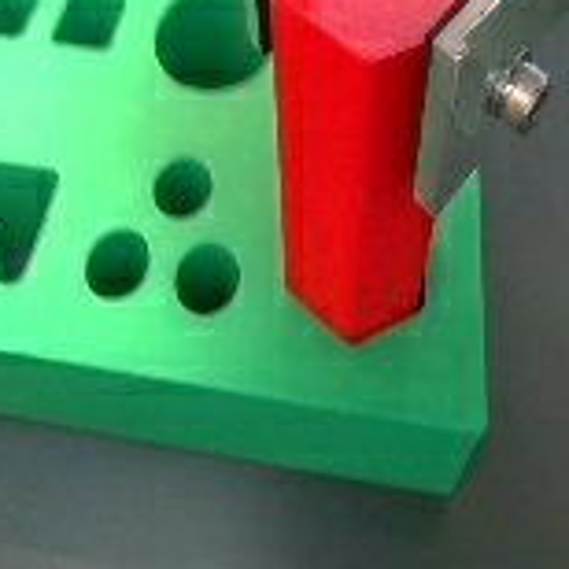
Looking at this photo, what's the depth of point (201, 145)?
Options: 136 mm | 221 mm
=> 221 mm
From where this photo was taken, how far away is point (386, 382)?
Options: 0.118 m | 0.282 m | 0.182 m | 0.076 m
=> 0.182 m
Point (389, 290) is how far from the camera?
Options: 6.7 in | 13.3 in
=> 6.7 in
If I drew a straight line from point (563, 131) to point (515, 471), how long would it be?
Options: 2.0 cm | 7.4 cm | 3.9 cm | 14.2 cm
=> 14.2 cm
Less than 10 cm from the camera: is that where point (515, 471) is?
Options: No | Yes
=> No
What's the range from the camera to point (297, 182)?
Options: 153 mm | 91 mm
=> 153 mm
